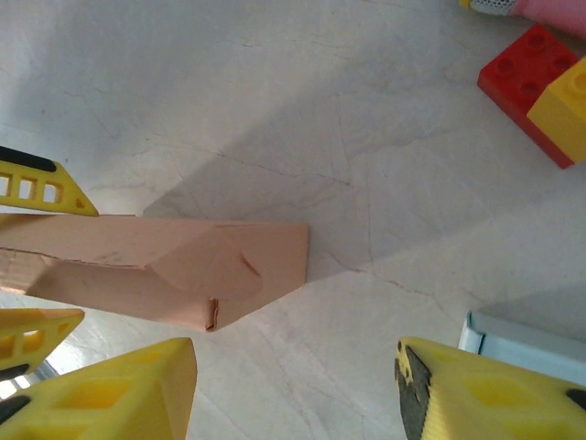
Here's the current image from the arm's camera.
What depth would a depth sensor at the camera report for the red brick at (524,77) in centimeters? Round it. ~17 cm
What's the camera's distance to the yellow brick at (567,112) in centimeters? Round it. ~14 cm
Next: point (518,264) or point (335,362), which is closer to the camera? point (518,264)
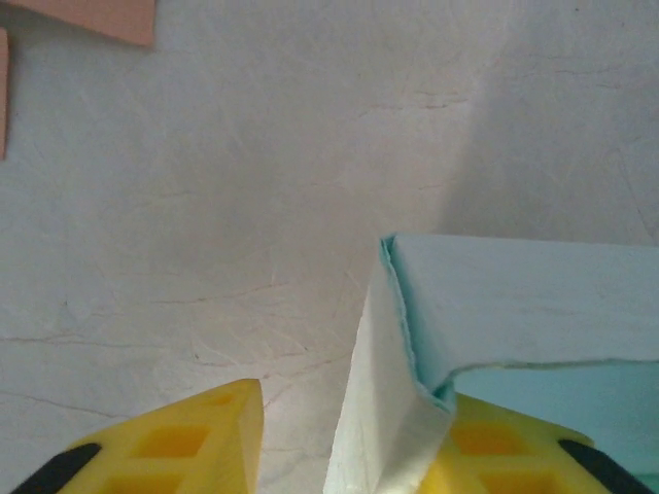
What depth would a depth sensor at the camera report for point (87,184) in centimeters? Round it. ~12 cm
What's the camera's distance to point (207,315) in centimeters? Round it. ~13 cm
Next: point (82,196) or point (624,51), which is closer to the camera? point (82,196)
